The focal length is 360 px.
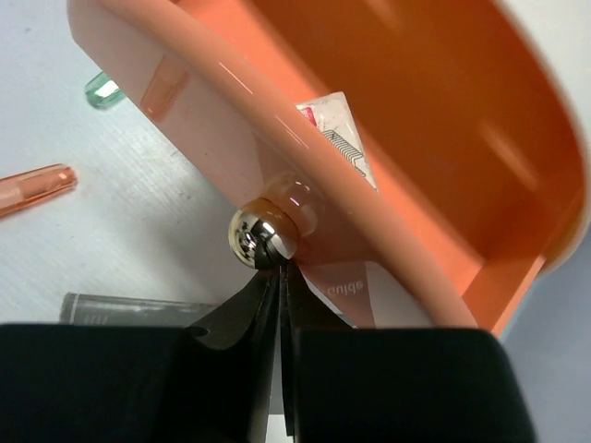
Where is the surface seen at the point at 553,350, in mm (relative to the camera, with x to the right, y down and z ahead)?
(273, 131, 379)

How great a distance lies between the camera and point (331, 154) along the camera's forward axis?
0.299ft

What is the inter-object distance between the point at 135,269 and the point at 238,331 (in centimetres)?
24.8

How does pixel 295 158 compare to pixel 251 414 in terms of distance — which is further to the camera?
pixel 295 158

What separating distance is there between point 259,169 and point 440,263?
0.349ft

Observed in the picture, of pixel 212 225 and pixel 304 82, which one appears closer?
pixel 304 82

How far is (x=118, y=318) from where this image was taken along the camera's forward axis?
277 mm

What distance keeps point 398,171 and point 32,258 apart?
27.4 centimetres

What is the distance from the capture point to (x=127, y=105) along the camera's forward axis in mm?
309

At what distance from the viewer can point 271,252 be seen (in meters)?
0.121

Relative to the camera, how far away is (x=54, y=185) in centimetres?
27.5

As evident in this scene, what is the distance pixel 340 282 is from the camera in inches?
5.13

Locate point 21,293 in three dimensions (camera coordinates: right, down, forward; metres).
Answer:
(-0.206, 0.050, 0.268)

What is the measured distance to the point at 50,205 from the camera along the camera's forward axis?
281 mm

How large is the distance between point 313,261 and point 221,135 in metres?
0.055

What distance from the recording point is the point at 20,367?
0.031 m

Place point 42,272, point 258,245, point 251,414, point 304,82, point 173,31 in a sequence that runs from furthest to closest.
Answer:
1. point 42,272
2. point 304,82
3. point 258,245
4. point 173,31
5. point 251,414
